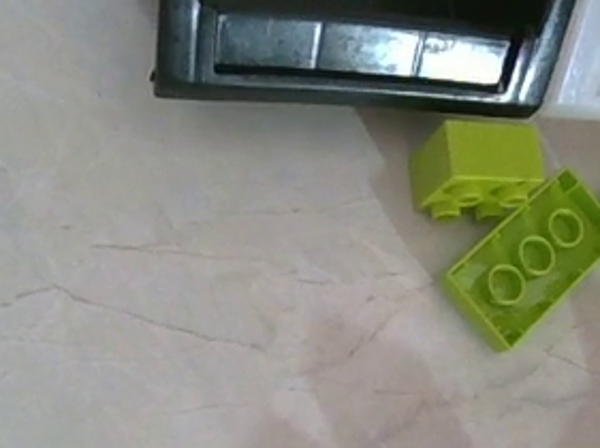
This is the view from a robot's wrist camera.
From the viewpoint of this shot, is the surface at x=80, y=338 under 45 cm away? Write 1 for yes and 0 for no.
1
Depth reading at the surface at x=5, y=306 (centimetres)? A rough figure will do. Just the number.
23
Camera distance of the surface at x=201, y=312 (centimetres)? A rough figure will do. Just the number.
25
